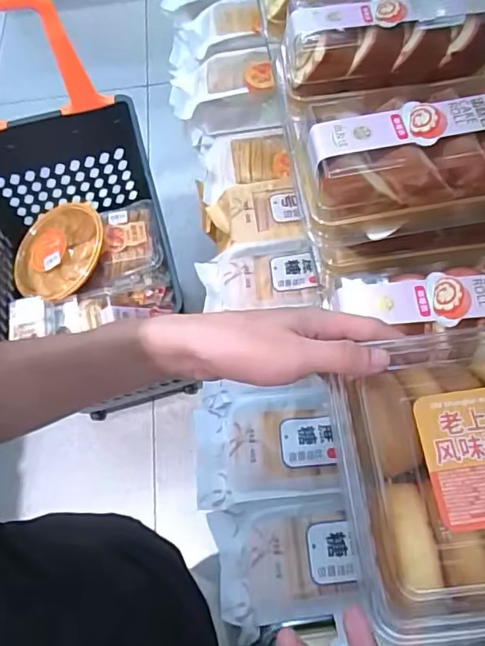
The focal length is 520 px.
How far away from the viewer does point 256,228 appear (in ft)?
2.489

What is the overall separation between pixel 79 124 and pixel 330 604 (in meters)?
0.907

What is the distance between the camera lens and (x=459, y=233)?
0.442m

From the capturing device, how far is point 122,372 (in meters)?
0.330

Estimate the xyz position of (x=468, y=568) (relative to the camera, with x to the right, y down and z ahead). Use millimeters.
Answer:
(111, 120, 266)

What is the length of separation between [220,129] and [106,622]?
690mm

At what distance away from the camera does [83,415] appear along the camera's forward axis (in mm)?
1352

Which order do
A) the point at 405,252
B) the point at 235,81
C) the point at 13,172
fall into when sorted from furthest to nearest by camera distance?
1. the point at 13,172
2. the point at 235,81
3. the point at 405,252

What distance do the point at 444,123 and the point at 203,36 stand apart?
2.119 ft

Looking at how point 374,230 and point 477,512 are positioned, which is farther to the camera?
point 374,230

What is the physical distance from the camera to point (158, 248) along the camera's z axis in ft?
3.674

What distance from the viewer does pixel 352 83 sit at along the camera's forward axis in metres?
0.447

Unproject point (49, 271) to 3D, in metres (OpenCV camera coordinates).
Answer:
(-0.401, -0.111, 1.097)

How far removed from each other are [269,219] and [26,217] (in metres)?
0.674

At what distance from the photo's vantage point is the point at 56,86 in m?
1.702

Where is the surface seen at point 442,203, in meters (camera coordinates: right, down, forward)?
(0.159, -0.095, 0.400)

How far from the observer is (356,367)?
0.299 metres

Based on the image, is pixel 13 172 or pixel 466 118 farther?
pixel 13 172

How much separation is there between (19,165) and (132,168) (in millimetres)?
223

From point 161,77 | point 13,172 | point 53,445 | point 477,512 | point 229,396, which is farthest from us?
point 161,77

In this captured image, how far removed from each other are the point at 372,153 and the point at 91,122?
2.575ft

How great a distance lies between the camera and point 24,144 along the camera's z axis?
39.85 inches

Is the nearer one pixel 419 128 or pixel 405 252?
pixel 419 128
